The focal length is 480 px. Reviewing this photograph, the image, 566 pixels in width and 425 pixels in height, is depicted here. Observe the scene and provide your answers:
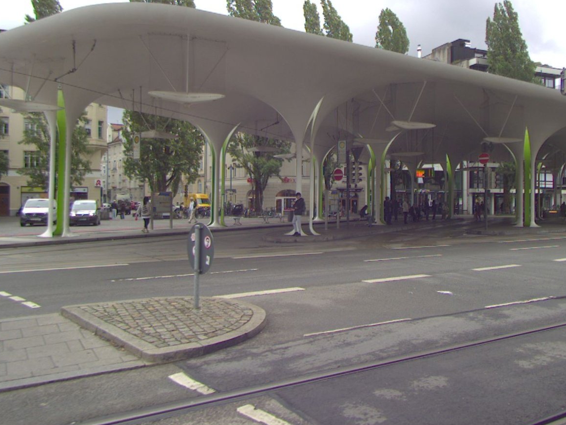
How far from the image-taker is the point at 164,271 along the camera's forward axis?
30.9 ft

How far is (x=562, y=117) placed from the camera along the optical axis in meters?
27.5

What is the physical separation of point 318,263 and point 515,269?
12.9 ft

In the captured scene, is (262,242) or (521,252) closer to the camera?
(521,252)

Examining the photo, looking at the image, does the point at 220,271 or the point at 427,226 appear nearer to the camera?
the point at 220,271

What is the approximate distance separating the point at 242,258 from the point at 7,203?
51677 mm

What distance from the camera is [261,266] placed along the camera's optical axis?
10053mm

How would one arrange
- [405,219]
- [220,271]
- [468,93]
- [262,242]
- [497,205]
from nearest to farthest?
[220,271]
[262,242]
[468,93]
[405,219]
[497,205]

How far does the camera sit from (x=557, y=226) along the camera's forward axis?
1093 inches

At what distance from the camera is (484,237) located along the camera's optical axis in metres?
19.2

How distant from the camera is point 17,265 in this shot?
34.3 ft

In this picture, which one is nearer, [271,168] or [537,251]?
[537,251]

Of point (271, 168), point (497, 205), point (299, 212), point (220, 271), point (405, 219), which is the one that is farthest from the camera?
point (497, 205)

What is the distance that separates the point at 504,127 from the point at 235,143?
31.6 meters

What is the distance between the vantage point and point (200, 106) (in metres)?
26.8

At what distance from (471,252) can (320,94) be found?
10.2 metres

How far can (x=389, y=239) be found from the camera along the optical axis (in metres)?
18.3

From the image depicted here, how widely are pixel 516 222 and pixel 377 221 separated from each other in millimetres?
8403

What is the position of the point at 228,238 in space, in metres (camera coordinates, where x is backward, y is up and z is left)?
(-18.34, -0.96, 2.06)

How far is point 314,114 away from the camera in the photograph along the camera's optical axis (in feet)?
68.3

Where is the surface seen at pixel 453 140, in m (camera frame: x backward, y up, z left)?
(-42.66, 6.19, -15.24)

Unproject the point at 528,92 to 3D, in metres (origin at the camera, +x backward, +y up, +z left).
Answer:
(-21.94, 5.32, -11.37)

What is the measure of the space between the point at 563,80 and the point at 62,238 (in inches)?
771
